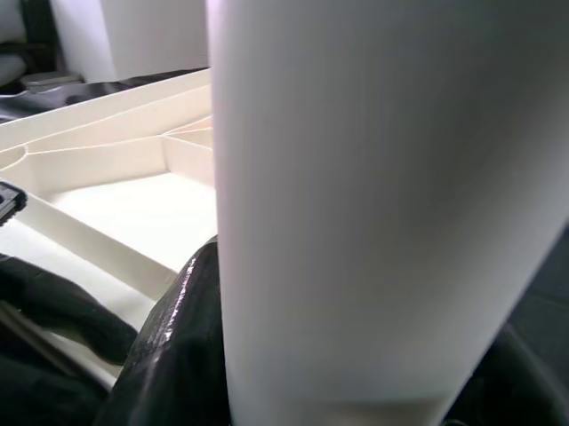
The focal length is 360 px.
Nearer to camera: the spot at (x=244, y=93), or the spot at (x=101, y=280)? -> The spot at (x=244, y=93).
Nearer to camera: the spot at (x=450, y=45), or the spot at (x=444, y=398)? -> The spot at (x=450, y=45).
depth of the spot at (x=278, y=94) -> 1.7 inches.
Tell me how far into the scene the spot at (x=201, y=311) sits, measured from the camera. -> 2.4 inches.
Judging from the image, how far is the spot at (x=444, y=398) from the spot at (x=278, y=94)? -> 2.2 inches.
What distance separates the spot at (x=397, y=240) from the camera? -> 1.8 inches.
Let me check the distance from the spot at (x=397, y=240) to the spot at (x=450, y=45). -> 0.9 inches.
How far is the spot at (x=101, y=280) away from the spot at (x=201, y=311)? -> 6.3 inches.
